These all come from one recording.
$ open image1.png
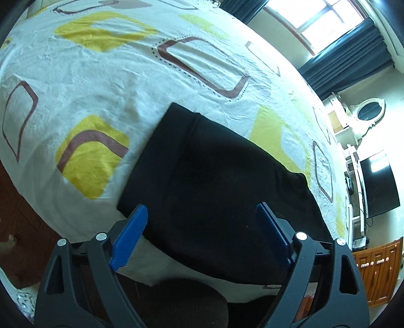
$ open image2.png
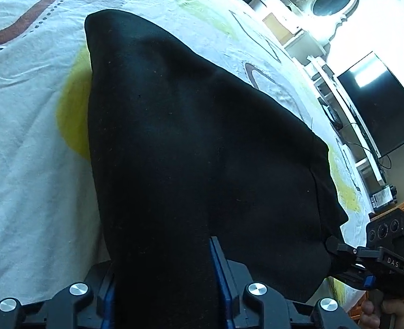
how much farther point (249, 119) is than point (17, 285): 4.9 inches
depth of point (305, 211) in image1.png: 10.8 inches
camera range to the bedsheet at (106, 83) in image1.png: 6.7 inches
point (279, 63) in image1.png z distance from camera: 29.2 inches
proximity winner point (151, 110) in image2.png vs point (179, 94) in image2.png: point (151, 110) in image2.png
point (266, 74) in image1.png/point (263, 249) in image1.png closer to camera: point (263, 249) in image1.png
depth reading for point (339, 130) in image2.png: 71.8 inches
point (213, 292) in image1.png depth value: 6.4 inches
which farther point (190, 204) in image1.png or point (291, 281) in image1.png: point (190, 204) in image1.png
